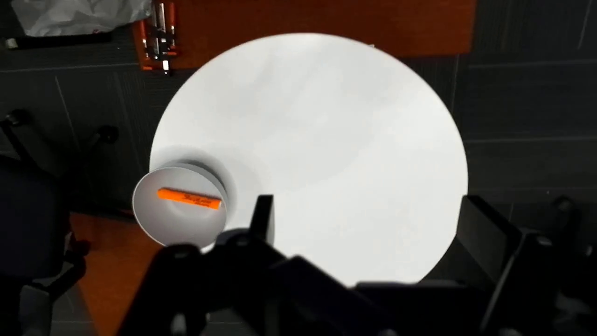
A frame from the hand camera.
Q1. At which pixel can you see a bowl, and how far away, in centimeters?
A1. [177, 226], 67.8 cm

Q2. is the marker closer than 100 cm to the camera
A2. yes

